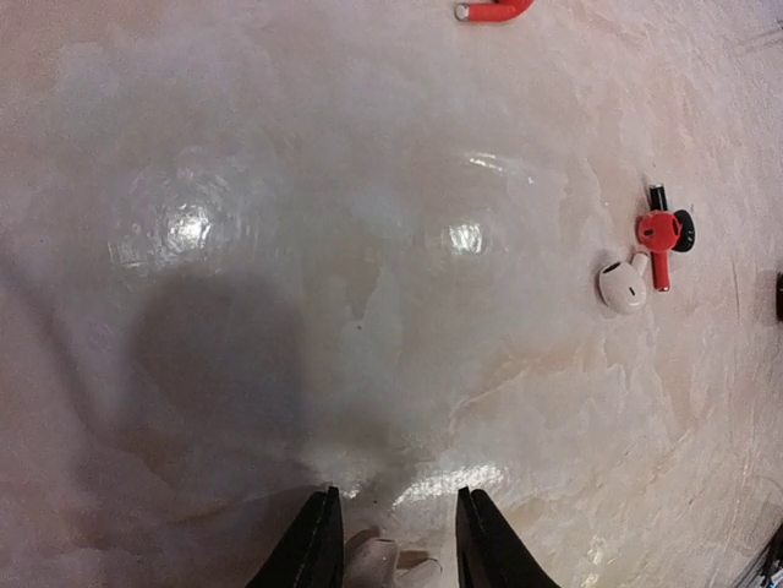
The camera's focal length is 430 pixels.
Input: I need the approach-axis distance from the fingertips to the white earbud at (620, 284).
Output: 5.3cm
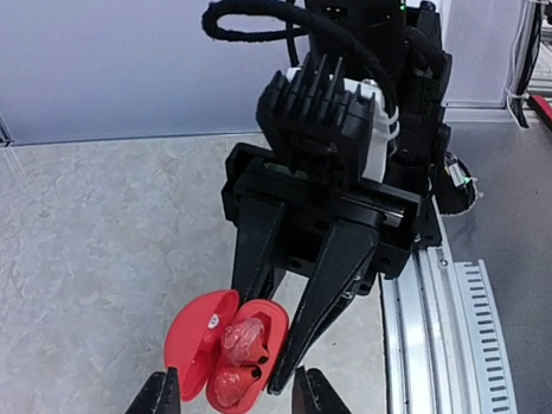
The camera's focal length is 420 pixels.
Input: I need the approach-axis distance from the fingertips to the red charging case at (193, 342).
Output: 3.7cm
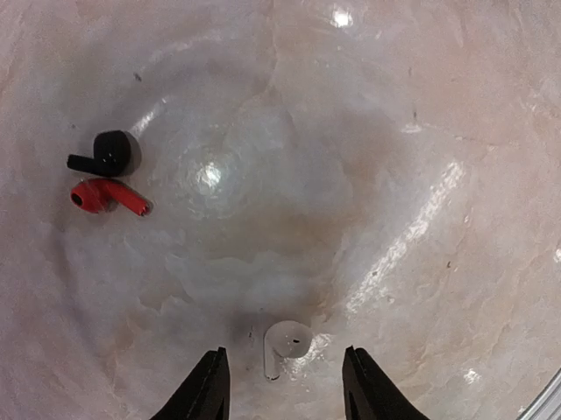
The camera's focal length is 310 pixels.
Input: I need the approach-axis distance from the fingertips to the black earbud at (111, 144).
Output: 4.1cm
